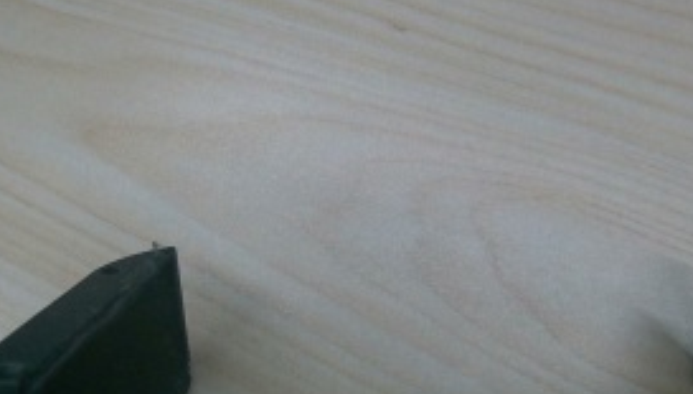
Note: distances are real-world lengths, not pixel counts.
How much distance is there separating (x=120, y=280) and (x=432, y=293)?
0.182 feet

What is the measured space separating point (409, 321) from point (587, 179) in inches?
1.94

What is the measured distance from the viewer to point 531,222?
11.0 centimetres

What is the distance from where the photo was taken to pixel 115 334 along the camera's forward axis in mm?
67

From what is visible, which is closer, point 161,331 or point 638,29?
point 161,331

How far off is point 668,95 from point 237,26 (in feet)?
0.35

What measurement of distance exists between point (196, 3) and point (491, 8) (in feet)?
0.25

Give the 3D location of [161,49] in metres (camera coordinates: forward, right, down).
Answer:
(0.142, -0.045, -0.036)

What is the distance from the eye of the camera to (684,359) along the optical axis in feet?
0.31

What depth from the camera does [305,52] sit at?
138 mm

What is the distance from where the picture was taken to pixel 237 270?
0.11m

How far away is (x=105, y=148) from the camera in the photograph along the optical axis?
5.03 inches

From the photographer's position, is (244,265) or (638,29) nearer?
(244,265)

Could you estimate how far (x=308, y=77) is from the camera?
0.439 feet

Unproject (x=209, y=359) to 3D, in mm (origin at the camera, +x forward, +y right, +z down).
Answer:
(101, -25, 30)

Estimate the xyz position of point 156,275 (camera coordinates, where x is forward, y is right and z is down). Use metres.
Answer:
(0.076, -0.025, 0.011)

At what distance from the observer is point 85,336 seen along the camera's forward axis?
62 millimetres

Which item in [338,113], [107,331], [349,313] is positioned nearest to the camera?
[107,331]

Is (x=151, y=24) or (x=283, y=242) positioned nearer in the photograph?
(x=283, y=242)

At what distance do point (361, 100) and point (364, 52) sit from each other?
0.049 ft

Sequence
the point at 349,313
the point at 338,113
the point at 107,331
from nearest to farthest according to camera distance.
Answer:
the point at 107,331 → the point at 349,313 → the point at 338,113

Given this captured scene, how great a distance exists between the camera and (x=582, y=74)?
12.8cm

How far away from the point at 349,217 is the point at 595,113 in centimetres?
6.1
